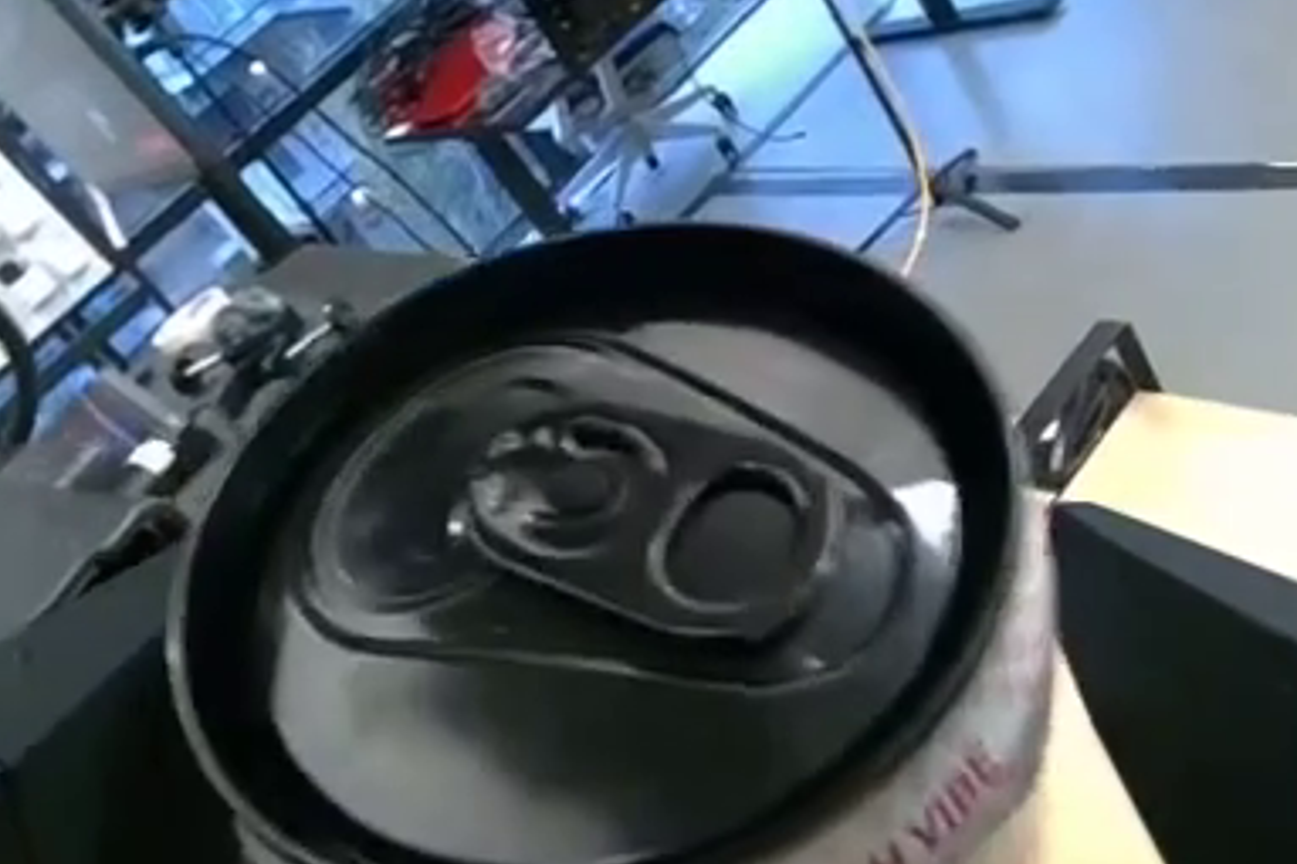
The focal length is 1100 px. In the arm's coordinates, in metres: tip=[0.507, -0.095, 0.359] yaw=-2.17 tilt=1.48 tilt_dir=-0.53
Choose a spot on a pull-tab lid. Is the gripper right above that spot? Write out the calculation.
Pull-tab lid: pixel (601, 506)
Going straight down, the gripper lands at: (710, 539)
Gap right in the image ≈ 0.004 m
Gap up in the image ≈ -0.025 m, ignoring height (the point only appears above the landing spot because of the viewpoint)
Image right, in the arm's axes = (cos(yaw), sin(yaw)) = (cos(-2.17), sin(-2.17)) = (-0.564, -0.826)
Image up, in the arm's axes = (-sin(yaw), cos(yaw)) = (0.826, -0.564)
Move = gap right * image right + gap up * image up = 0.004 * (-0.564, -0.826) + (-0.025) * (0.826, -0.564) = (-0.023, 0.011) m
Target = tip + move = (0.507, -0.095) + (-0.023, 0.011) = (0.484, -0.084) m
Distance to move = sqrt((-0.023)^2 + 0.011^2) = 0.025 m
Lined up (within 0.02 m)? 0.025 >= 0.02, so no
